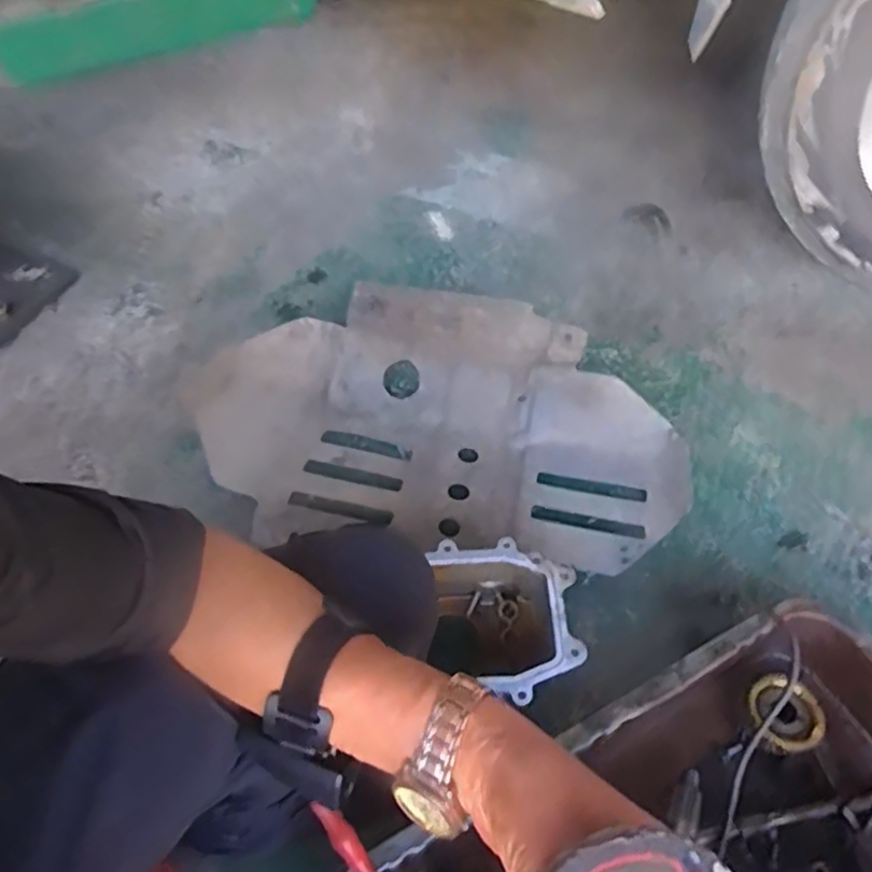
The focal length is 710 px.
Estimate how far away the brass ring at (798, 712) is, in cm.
76.7
